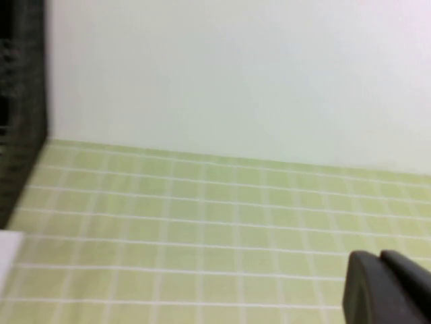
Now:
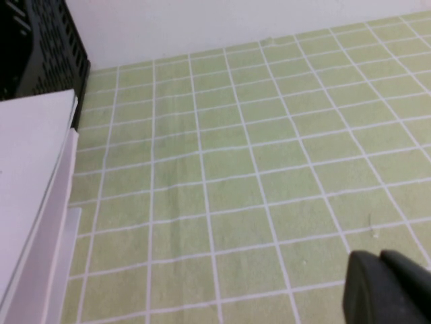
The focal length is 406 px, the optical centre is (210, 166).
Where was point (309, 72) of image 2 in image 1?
[235, 205]
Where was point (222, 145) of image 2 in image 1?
[139, 265]
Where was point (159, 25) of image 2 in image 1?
[122, 120]
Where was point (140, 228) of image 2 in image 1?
out of view
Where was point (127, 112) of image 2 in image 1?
[67, 199]
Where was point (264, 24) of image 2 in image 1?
[213, 143]
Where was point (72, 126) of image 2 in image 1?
[11, 207]
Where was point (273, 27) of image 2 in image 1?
[220, 147]
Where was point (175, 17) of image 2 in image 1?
[137, 118]
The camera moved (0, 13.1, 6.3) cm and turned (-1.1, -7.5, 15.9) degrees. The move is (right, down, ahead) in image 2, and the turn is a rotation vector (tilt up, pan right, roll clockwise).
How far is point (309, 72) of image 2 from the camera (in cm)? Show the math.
In image 1: (235, 205)
Lens distortion: small
Without the rotation = (235, 205) rotated by (1.1, 7.5, -15.9) degrees = (297, 182)
Shift in y = 182 - 72 = 110 px
Pixels from centre = 182 - 166 = 16 px
Depth = (focal length × move down - pixels from centre × move ahead) / shift = (406 × 13.1 - 16 × 6.3) / 110 = (5318.6 - 100.8) / 110 = 5217.8 / 110 = 47.4 cm
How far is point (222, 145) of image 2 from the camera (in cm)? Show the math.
In image 1: (139, 265)
Lens distortion: small
Without the rotation = (139, 265) rotated by (1.1, 7.5, -15.9) degrees = (221, 264)
Shift in y = 264 - 145 = 119 px
Pixels from centre = 264 - 166 = 98 px
Depth = (focal length × move down - pixels from centre × move ahead) / shift = (406 × 13.1 - 98 × 6.3) / 119 = (5318.6 - 617.4) / 119 = 4701.2 / 119 = 39.5 cm
